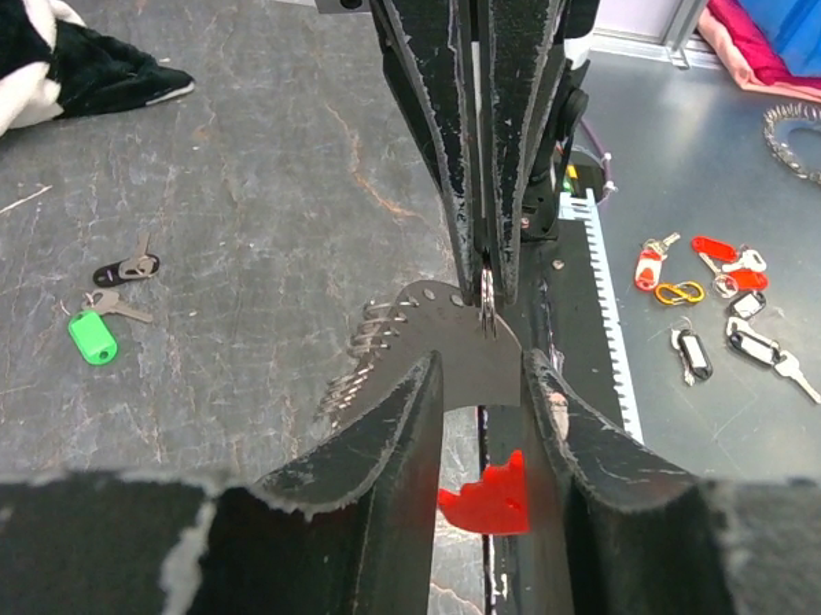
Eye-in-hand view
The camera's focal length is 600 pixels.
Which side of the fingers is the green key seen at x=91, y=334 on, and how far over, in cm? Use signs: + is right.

-28.5

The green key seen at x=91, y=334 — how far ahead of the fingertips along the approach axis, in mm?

168

